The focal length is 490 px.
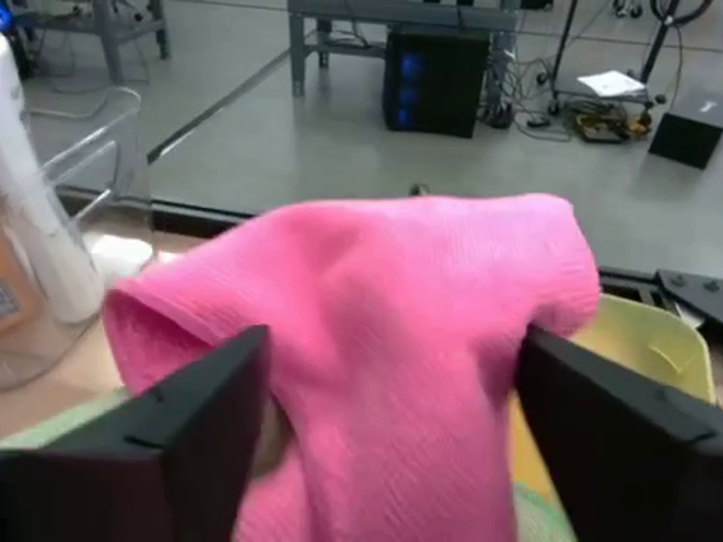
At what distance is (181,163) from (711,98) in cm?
276.8

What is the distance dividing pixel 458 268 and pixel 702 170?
2.866 metres

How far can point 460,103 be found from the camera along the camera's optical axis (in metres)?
2.363

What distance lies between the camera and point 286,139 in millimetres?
2400

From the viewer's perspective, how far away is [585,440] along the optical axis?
0.080m

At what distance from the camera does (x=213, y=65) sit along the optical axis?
310.6 cm

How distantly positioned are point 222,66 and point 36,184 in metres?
3.208

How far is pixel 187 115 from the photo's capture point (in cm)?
249.8

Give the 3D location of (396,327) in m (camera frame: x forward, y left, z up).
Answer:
(0.100, -0.007, -0.011)

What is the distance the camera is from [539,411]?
0.308 feet

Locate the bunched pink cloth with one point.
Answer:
[372,315]

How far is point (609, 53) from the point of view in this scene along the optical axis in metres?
3.283

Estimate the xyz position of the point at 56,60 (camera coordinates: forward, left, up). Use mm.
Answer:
(2921, 1868, 1287)

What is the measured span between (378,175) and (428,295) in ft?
6.967

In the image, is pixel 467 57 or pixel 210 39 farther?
pixel 210 39

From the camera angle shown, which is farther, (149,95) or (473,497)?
(149,95)

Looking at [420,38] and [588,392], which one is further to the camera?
[420,38]

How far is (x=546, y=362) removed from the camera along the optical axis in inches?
3.57
